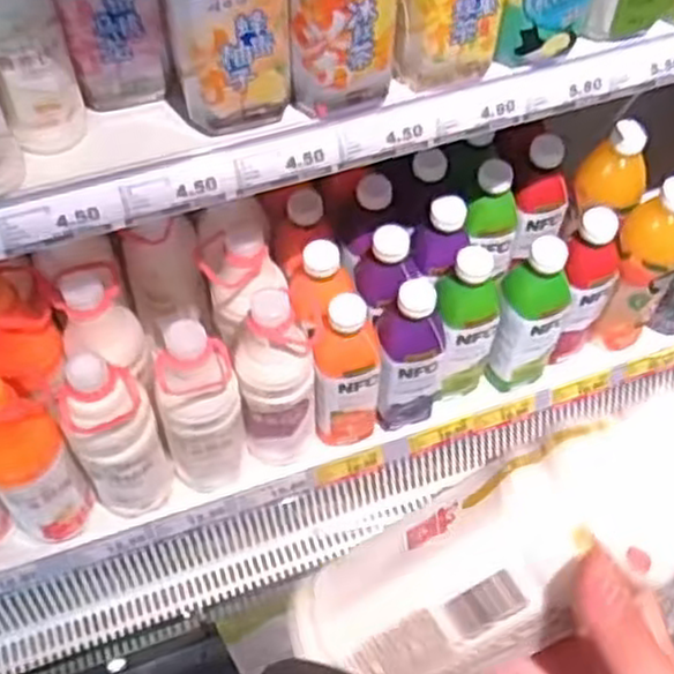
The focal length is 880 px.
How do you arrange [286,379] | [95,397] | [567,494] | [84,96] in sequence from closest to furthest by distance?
[567,494] → [84,96] → [95,397] → [286,379]

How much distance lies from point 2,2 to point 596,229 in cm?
67.1

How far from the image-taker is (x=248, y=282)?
0.967 metres

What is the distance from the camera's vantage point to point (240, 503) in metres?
1.102

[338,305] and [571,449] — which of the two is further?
[338,305]

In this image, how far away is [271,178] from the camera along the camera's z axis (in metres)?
0.801

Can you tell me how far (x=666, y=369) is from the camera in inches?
48.40

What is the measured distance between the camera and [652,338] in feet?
3.994

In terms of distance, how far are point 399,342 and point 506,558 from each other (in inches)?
28.00

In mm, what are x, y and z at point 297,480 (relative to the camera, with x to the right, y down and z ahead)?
(-51, 184, 1123)

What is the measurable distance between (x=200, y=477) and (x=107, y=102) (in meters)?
0.475

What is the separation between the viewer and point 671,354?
1233 mm

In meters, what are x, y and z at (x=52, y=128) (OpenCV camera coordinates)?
(-0.240, -0.175, 0.758)

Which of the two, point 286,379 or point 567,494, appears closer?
point 567,494

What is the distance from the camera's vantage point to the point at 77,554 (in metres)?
1.047

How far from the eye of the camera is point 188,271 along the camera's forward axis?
1064mm

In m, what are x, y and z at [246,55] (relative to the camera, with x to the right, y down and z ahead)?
(-0.073, -0.225, 0.721)

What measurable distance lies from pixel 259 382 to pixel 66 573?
340mm

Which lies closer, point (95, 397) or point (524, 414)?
point (95, 397)

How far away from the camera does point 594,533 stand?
0.287m

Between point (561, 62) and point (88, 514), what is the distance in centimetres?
73.4

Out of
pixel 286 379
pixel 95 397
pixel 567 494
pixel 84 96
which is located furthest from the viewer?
pixel 286 379

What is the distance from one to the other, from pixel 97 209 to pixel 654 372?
811mm
